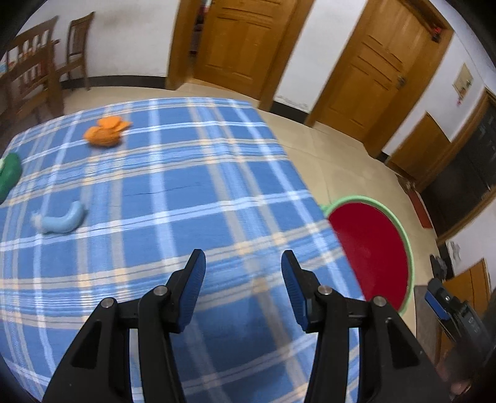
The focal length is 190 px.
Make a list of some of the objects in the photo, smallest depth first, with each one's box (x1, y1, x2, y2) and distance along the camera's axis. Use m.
- orange toy: [83, 116, 131, 147], 0.182 m
- red doormat: [328, 202, 409, 311], 0.360 m

